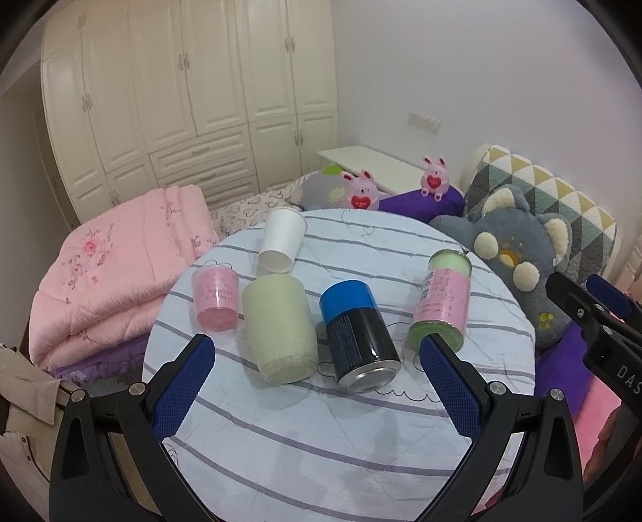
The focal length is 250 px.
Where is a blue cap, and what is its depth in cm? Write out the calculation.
Pixel: (344, 296)
Edge pixels: (320, 308), (370, 291)
Span in the image = sqrt((370 - 320)**2 + (308 - 291)**2) = 53 px
Physical span ~ 5.9 cm
Distance from the camera = focal length * physical span / span in the image = 250 * 5.9 / 53 = 27.8 cm
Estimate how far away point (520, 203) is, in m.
0.606
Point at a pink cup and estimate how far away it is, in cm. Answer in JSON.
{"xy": [215, 283], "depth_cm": 29.5}
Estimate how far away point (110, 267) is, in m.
0.685
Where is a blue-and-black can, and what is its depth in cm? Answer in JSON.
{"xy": [366, 361], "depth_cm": 20.4}
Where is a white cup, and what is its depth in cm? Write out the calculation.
Pixel: (286, 227)
Edge pixels: (264, 234), (299, 247)
Span in the image = sqrt((299 - 264)**2 + (247 - 234)**2) = 37 px
Physical span ~ 5.9 cm
Distance from the camera = focal length * physical span / span in the image = 250 * 5.9 / 37 = 39.9 cm
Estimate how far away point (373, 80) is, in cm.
134.3
